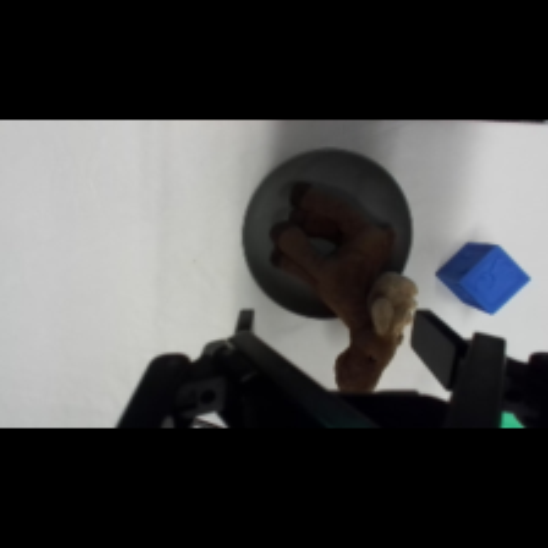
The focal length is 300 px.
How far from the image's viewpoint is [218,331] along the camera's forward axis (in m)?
0.385

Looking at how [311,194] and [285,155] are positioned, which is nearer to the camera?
[311,194]

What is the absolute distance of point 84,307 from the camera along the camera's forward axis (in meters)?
0.381

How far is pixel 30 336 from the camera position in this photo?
1.271 ft

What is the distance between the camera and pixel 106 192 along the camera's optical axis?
0.358m

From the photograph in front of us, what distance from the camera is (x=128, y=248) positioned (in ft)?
1.208

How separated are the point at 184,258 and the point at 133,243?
0.066m

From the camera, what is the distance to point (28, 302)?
0.380 m

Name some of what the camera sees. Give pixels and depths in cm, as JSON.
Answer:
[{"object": "grey bowl", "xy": [258, 238], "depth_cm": 33.1}, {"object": "deer", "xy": [343, 262], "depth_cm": 26.9}, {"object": "blue cube", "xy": [483, 277], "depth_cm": 32.2}]

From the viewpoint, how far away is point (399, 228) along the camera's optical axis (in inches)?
12.39

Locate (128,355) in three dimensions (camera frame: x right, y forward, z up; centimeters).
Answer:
(-19.4, 39.1, -10.4)

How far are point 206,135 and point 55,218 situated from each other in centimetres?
21.3

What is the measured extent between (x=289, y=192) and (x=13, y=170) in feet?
1.094

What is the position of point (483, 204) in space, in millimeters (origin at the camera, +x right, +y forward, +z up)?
(252, 358, 89)

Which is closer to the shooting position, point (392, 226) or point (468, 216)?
point (392, 226)

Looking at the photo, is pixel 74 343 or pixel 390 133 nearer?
pixel 390 133

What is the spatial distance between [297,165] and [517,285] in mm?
272

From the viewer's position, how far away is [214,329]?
1.260 ft
